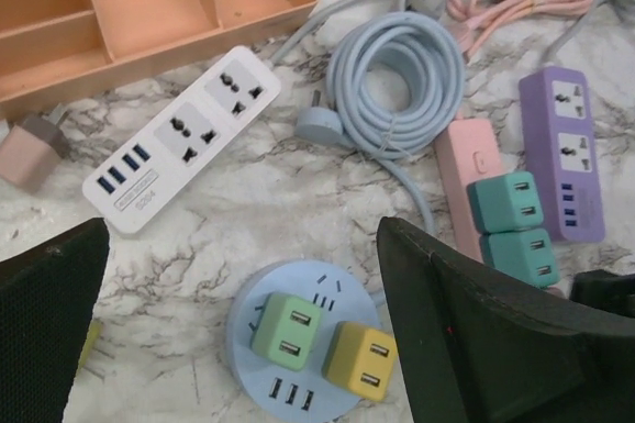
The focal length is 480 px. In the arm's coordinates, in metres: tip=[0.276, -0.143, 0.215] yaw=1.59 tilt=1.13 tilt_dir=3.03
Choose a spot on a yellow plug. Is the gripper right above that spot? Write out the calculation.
Yellow plug: at (363, 348)
Where the gripper would land: (178, 260)
Error right in the image: about 0.104 m
Error up in the image: about -0.055 m
Image right, in the arm's axes = (cos(yaw), sin(yaw)) = (cos(1.59), sin(1.59)) = (-0.019, 1.000)
Image up, in the arm's axes = (-sin(yaw), cos(yaw)) = (-1.000, -0.019)
Move = error right * image right + error up * image up = 0.104 * (-0.019, 1.000) + (-0.055) * (-1.000, -0.019) = (0.053, 0.105) m
Goal = tip + move = (0.276, -0.143) + (0.053, 0.105) = (0.329, -0.038) m
Distance to move = sqrt(0.053^2 + 0.105^2) = 0.118 m
Lined up (within 0.02 m)? 0.118 >= 0.02, so no
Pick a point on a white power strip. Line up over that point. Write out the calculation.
White power strip: at (136, 181)
Where the gripper would land: (178, 260)
Error right in the image: about -0.032 m
Error up in the image: about 0.050 m
Image right, in the arm's axes = (cos(yaw), sin(yaw)) = (cos(1.59), sin(1.59)) = (-0.019, 1.000)
Image up, in the arm's axes = (-sin(yaw), cos(yaw)) = (-1.000, -0.019)
Move = error right * image right + error up * image up = -0.032 * (-0.019, 1.000) + 0.050 * (-1.000, -0.019) = (-0.049, -0.033) m
Goal = tip + move = (0.276, -0.143) + (-0.049, -0.033) = (0.227, -0.176) m
Distance to move = sqrt((-0.049)^2 + (-0.033)^2) = 0.059 m
Lined up before moving (within 0.02 m)? 0.059 >= 0.02, so no
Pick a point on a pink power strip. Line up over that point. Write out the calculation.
Pink power strip: at (466, 143)
Where the gripper would land: (178, 260)
Error right in the image: about 0.227 m
Error up in the image: about 0.095 m
Image right, in the arm's axes = (cos(yaw), sin(yaw)) = (cos(1.59), sin(1.59)) = (-0.019, 1.000)
Image up, in the arm's axes = (-sin(yaw), cos(yaw)) = (-1.000, -0.019)
Move = error right * image right + error up * image up = 0.227 * (-0.019, 1.000) + 0.095 * (-1.000, -0.019) = (-0.099, 0.225) m
Goal = tip + move = (0.276, -0.143) + (-0.099, 0.225) = (0.177, 0.082) m
Distance to move = sqrt((-0.099)^2 + 0.225^2) = 0.246 m
Lined up before moving (within 0.02 m)? 0.246 >= 0.02, so no
